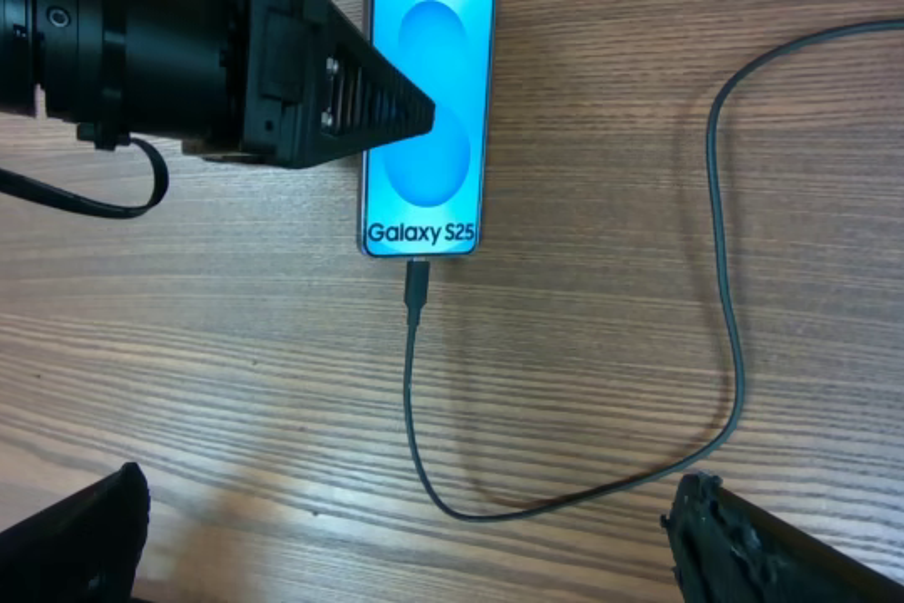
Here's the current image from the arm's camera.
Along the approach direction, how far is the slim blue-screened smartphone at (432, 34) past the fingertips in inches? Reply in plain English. About 8.3 in, forward only.
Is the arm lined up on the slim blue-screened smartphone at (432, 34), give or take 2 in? nope
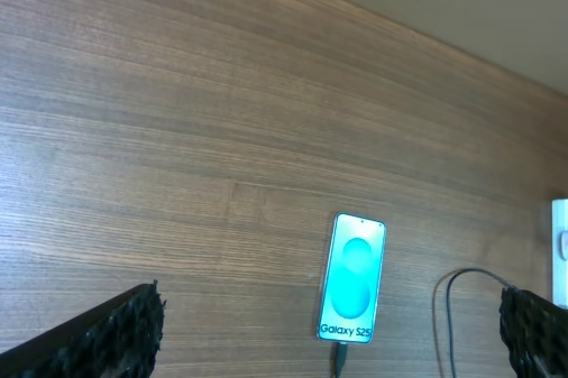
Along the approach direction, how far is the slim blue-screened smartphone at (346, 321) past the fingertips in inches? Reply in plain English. About 9.2 in, forward only.
